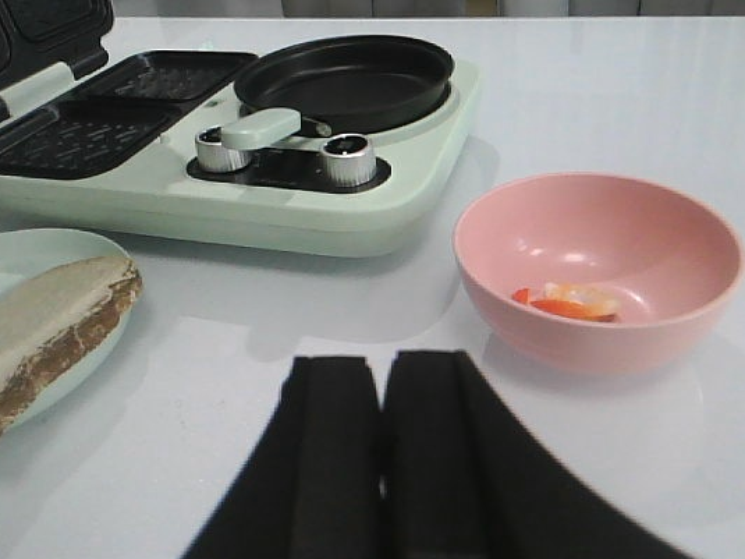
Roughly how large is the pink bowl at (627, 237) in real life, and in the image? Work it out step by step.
Real size ≈ 12.1 cm
Edges: (461, 273), (741, 273)
Size in the image = 741 − 461 = 280 px
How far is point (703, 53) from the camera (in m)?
0.69
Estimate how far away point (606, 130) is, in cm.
56.6
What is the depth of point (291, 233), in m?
0.40
